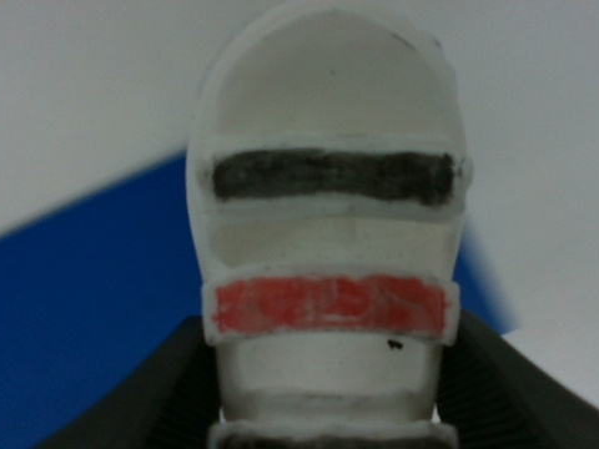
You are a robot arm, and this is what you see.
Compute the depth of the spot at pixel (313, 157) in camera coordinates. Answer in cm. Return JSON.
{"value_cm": 9.2}
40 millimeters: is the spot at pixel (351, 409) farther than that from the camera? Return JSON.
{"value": true}
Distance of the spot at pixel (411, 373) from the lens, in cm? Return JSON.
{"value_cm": 9.6}
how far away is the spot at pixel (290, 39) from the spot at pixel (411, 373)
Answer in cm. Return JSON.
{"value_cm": 6.1}
